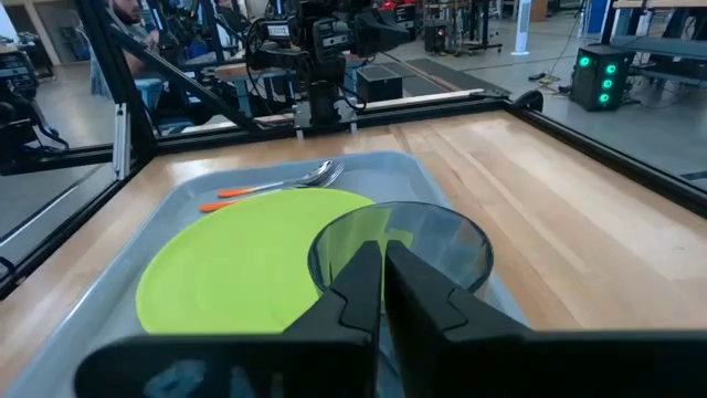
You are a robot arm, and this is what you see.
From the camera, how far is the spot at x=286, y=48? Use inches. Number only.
30.0
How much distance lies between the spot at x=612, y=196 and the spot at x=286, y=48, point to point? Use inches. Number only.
25.6
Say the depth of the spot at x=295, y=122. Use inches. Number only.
28.6
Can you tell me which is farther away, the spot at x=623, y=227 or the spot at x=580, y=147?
spot at x=580, y=147
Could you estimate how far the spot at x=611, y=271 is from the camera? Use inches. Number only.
12.0
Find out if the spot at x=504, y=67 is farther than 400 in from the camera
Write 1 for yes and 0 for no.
0
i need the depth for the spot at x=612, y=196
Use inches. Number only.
16.1
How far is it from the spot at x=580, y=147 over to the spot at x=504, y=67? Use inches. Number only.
185.5
